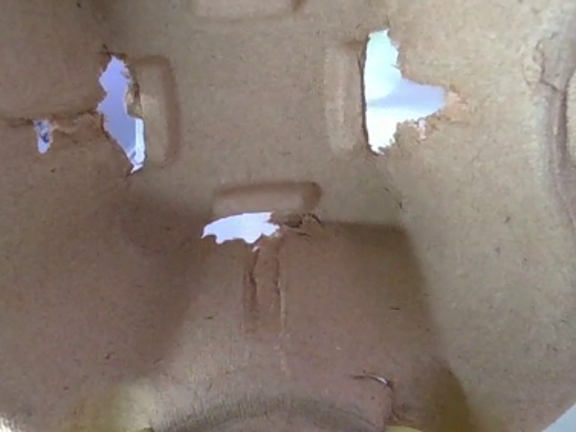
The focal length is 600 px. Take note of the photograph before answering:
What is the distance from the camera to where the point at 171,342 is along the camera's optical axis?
95 millimetres

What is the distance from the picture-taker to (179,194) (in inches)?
4.24

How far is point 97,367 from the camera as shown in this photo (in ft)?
0.301

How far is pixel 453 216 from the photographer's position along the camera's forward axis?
0.093 meters

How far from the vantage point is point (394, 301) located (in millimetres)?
99

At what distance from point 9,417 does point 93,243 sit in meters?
0.030

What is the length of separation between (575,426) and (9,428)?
338mm

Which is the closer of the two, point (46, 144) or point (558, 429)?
point (46, 144)

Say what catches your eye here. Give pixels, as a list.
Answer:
- pulp carrier [255, 165]

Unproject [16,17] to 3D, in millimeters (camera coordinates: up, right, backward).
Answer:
(28, -39, -83)

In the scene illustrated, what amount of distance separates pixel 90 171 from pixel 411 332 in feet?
0.189

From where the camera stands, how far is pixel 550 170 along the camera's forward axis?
0.256 ft

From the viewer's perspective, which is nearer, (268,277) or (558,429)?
(268,277)

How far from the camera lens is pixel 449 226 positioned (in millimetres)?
94

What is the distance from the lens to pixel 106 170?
9.8cm

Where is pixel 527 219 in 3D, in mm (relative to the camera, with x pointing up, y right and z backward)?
(0, 33, -83)

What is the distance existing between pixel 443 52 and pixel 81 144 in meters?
0.057
